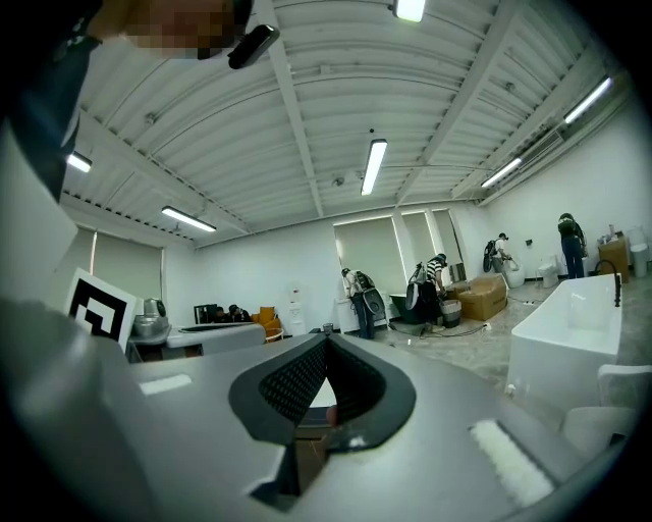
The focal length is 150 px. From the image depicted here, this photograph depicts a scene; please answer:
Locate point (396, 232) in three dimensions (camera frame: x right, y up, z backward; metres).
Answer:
(1.629, 0.610, -3.461)

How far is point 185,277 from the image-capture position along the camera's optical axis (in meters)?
3.148

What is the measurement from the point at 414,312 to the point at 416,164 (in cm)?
258.4

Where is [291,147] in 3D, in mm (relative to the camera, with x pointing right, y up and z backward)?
(-449, 1366, -1621)

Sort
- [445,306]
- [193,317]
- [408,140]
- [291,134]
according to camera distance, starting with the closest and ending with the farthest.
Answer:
[291,134] < [408,140] < [445,306] < [193,317]

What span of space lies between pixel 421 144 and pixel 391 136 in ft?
1.818

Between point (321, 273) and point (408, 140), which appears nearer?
point (408, 140)

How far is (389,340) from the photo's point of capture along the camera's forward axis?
87.80 inches

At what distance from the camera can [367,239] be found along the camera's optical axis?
354.3cm

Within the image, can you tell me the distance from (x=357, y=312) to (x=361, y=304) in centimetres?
16.9

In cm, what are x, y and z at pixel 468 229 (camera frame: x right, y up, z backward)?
(370.5, 76.0, -321.5)

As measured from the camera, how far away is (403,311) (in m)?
2.689

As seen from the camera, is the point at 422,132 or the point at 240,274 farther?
the point at 240,274

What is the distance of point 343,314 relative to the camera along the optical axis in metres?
2.749

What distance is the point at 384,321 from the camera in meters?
2.703

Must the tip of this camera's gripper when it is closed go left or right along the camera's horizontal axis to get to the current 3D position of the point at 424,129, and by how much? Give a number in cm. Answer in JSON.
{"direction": "right", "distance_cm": 127.3}

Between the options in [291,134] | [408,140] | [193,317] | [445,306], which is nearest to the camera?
[291,134]

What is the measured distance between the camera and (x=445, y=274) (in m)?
3.205

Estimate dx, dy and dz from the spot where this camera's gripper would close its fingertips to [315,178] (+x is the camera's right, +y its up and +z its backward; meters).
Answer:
(-0.182, 1.199, -1.956)

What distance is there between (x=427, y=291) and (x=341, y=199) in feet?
7.821

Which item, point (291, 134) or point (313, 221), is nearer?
point (291, 134)

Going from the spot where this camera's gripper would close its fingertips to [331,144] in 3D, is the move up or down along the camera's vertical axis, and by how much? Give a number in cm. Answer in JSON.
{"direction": "up", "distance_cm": 149.8}

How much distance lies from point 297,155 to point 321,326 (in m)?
3.178

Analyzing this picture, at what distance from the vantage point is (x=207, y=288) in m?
3.505

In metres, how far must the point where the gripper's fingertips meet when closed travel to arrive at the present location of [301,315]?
3.090

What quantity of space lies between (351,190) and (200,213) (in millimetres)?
2916

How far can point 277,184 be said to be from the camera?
226.2 centimetres
